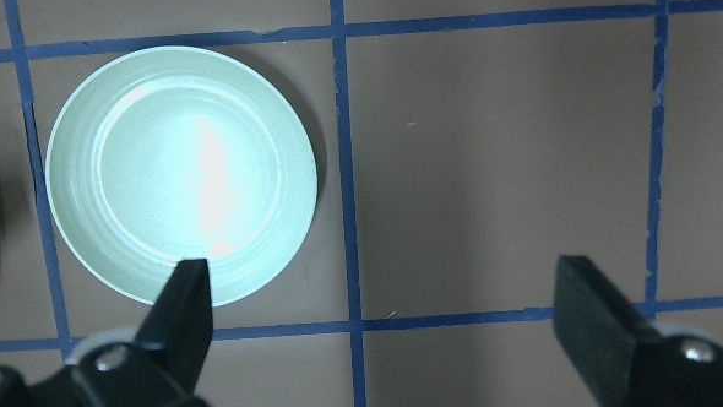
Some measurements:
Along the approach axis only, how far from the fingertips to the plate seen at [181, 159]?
Estimated 27.2 centimeters.

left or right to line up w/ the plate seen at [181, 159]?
Confirmed: left.

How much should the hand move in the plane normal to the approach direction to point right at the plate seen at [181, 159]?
It's 13.9 centimeters left and 4.1 centimeters down in the gripper's frame.

